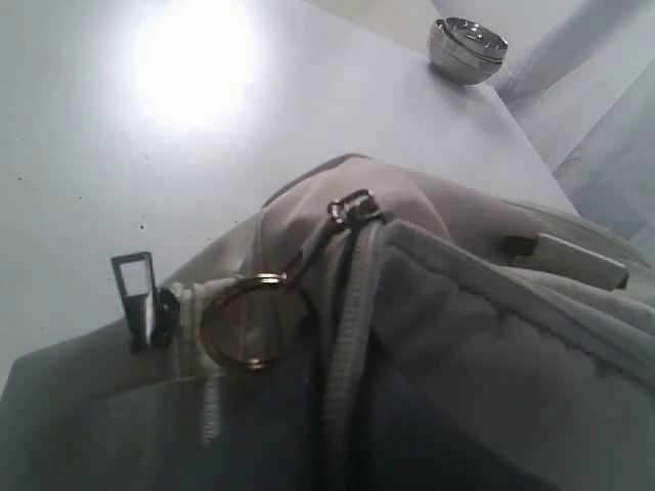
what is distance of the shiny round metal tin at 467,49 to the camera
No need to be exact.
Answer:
Approximately 0.94 meters
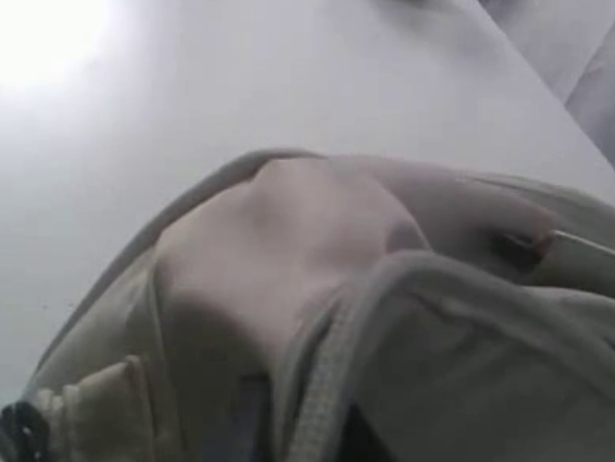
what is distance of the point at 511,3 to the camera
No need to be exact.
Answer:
Approximately 1.18 meters
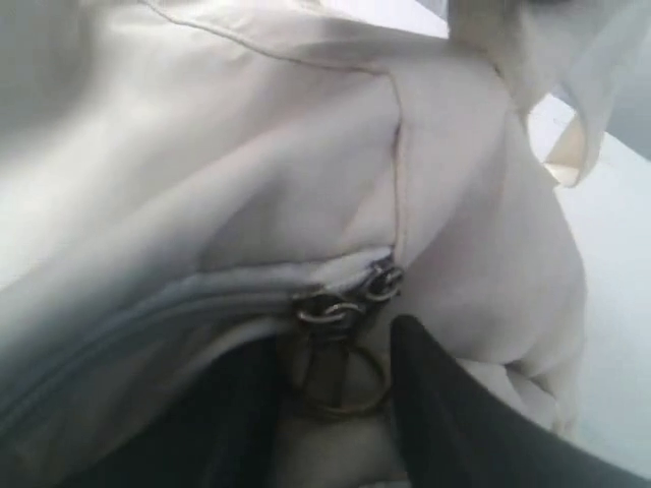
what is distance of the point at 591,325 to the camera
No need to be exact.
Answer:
Approximately 0.34 meters
